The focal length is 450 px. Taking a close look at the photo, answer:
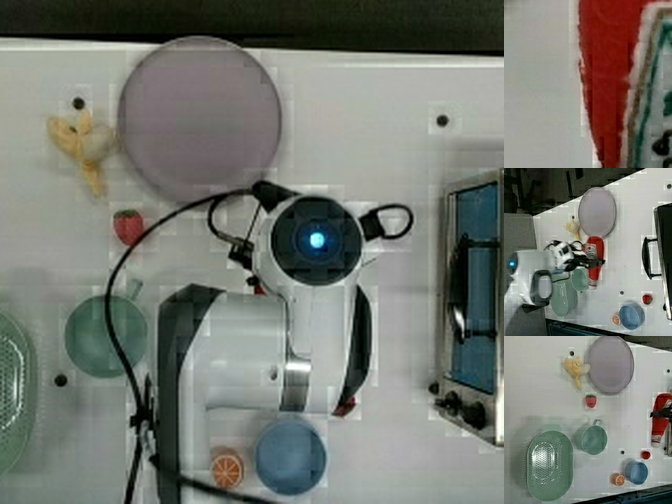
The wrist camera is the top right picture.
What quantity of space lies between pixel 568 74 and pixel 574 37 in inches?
1.08

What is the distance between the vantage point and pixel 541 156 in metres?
0.322

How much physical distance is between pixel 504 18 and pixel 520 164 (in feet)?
0.349

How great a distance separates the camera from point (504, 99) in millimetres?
328

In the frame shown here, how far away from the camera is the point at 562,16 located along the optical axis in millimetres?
336

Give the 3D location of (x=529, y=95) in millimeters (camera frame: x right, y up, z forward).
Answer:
(-42, -8, 329)

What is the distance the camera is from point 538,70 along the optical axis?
0.331 meters

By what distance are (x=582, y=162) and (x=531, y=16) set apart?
112 mm

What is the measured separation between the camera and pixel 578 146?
32.3 cm

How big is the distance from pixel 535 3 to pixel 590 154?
116 millimetres

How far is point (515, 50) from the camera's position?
0.333 metres

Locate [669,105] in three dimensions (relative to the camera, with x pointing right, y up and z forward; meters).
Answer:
(0.022, -0.006, 0.122)

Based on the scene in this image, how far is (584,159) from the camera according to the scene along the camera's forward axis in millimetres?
321

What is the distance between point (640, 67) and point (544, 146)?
0.690ft

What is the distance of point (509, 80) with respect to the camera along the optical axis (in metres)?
0.330

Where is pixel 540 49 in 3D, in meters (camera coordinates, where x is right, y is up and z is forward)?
(-0.035, 0.025, 0.333)

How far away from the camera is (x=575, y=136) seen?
0.324 metres

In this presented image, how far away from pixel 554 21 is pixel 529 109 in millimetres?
67
